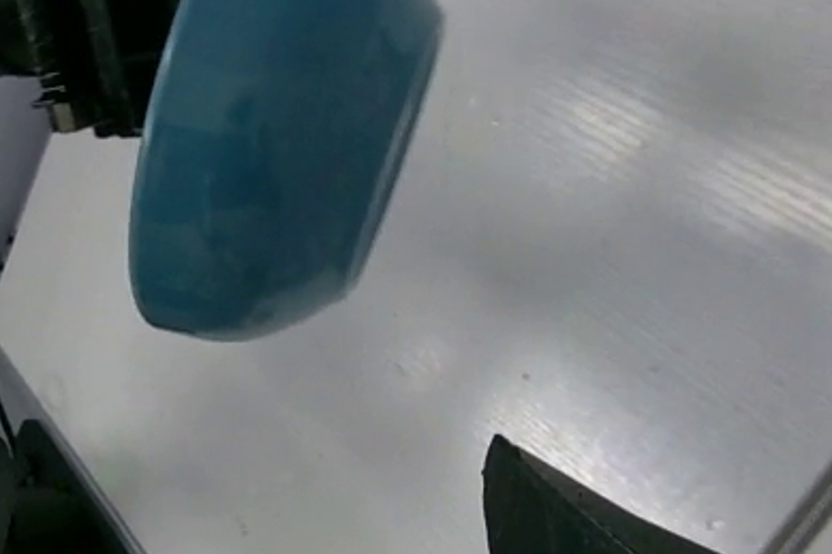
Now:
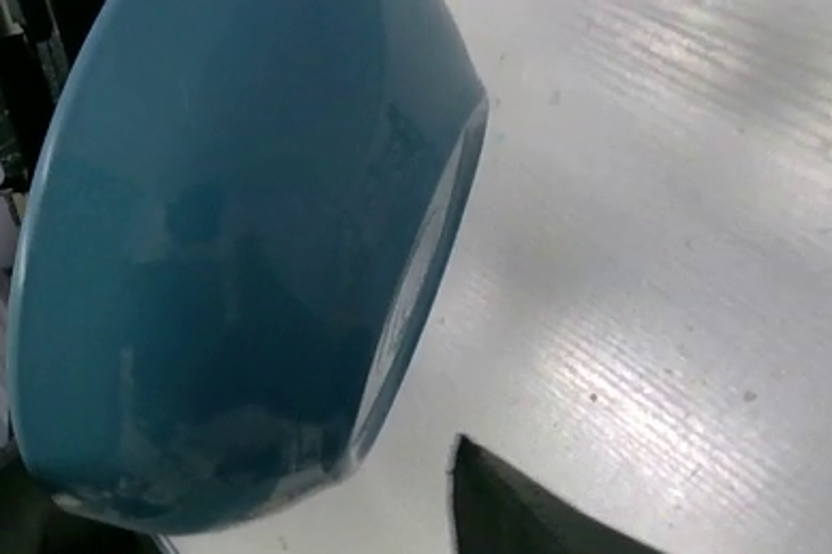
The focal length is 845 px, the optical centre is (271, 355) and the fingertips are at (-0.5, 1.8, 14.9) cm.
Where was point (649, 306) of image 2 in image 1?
[573, 296]
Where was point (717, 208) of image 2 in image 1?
[633, 211]
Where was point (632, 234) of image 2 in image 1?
[560, 234]
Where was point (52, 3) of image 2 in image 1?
out of view
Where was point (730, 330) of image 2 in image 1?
[640, 313]
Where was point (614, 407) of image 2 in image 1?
[544, 384]
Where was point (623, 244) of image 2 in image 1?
[555, 240]
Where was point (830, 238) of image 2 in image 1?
[729, 237]
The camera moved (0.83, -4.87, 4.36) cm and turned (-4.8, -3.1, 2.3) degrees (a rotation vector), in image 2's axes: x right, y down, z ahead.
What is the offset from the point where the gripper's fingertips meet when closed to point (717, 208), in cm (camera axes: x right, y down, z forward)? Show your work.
Same point in image 1: (633, 211)
Lens distortion: small
With the camera's turn undone = (633, 211) rotated by (4.8, 3.1, -2.3) degrees = (688, 116)
Parallax in y = 116 - 208 = -92 px
Pixels from centre = 116 - 355 = -239 px
Depth = (focal length * move down - pixels from centre * move ahead) / parallax = (845 * (-4.87) - (-239) * 4.36) / (-92) = (-4115.15 - (-1042.04)) / (-92) = -3073.11 / (-92) = 33.4 cm
Right of the camera ~ 17.8 cm
Down from the camera ~ -5.9 cm
From the fingertips = (right, down, depth) - fingertips = (17.8, -5.9, 33.4) - (-0.5, 1.8, 14.9) = (18.3, -7.7, 18.5) cm
If I closed now, would that point be between the fingertips? no
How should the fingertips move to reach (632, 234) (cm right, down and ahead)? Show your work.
Same point in image 1: (560, 234)
Lens distortion: small
With the camera's turn undone = (560, 234) rotated by (4.8, 3.1, -2.3) degrees = (611, 144)
Parallax in y = 144 - 234 = -90 px
Pixels from centre = 144 - 355 = -211 px
Depth = (focal length * move down - pixels from centre * move ahead) / parallax = (845 * (-4.87) - (-211) * 4.36) / (-90) = (-4115.15 - (-919.96)) / (-90) = -3195.19 / (-90) = 35.5 cm
Right of the camera = (x - centre x) * depth / focal length = (632 - 271) * 35.5 / 845 = 15.2 cm
Down from the camera = (y - centre y) * depth / focal length = (234 - 355) * 35.5 / 845 = -5.1 cm
From the fingertips = (right, down, depth) - fingertips = (15.2, -5.1, 35.5) - (-0.5, 1.8, 14.9) = (15.7, -6.9, 20.6) cm
If I closed now, would that point be between the fingertips? no
